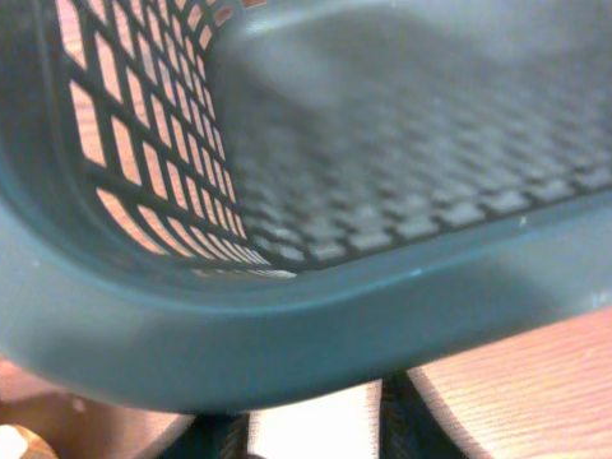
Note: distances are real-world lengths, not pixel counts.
Measured point to point, point 145,313 and point 91,420 are 31.5 cm apart.
The camera is separated from point 145,313 by 7.4 cm.
Along the camera's viewing axis, point 589,404 is 32.3 cm out.
The distance between the lens and point 529,166 is 33.4 cm.
